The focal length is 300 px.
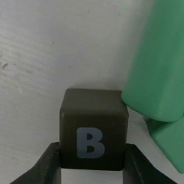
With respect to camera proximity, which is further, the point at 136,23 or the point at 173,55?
the point at 136,23

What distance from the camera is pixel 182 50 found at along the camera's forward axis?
0.120 meters

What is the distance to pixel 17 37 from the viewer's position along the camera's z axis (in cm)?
14.7

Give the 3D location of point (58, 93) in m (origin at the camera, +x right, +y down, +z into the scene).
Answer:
(-0.017, 0.001, 0.155)

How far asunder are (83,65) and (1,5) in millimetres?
47

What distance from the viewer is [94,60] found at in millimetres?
148

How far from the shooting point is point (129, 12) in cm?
14.0

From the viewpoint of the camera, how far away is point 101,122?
0.129 metres

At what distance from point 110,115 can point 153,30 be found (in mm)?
39

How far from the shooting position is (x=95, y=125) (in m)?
0.129

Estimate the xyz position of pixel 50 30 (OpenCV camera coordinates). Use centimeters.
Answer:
(-2.0, -2.9, 14.5)

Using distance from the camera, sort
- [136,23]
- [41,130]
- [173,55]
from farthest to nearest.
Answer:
[41,130], [136,23], [173,55]

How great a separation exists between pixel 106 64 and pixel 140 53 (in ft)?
0.079

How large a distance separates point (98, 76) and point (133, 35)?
2.6 cm

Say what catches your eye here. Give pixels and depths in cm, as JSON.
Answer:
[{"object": "light green cylinder", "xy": [178, 42], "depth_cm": 11.9}]

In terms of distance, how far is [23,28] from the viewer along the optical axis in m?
0.145

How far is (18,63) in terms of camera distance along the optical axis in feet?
0.495

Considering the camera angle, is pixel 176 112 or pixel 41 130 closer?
pixel 176 112
